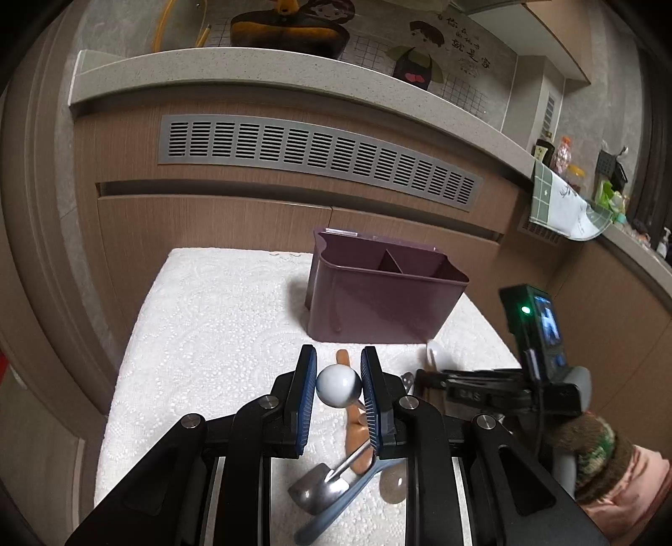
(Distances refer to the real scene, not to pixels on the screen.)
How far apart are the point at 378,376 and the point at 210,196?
396mm

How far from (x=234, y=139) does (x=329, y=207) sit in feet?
0.65

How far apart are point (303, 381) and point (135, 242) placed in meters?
0.46

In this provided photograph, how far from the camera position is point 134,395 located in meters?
0.17

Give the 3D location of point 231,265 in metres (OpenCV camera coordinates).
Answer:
(-0.165, -0.029, 0.383)

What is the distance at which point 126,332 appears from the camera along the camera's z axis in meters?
0.47

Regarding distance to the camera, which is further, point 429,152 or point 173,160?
point 429,152

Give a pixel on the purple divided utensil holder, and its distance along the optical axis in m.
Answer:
(382,294), 0.269 m

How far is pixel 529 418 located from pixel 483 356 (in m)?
0.22

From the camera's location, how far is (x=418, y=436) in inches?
2.36

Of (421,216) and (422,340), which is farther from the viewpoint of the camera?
(421,216)

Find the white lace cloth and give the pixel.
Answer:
[219, 319]

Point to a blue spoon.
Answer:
[336, 510]

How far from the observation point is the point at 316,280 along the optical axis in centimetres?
26.4

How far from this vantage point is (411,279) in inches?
10.35

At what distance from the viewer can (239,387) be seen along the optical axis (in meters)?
0.22

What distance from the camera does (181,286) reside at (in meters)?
0.31

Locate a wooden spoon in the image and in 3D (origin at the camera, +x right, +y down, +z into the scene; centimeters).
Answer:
(355,420), at (1.8, 12.7, 21.7)

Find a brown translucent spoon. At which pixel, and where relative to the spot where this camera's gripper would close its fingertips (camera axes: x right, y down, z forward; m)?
(393, 487), offset (0.049, 0.141, 0.037)

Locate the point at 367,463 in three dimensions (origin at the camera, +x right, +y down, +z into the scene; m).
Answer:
(0.026, 0.152, 0.179)

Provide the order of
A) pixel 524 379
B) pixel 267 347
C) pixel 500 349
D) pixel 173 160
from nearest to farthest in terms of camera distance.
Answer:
pixel 524 379
pixel 267 347
pixel 173 160
pixel 500 349

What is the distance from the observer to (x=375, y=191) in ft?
1.38
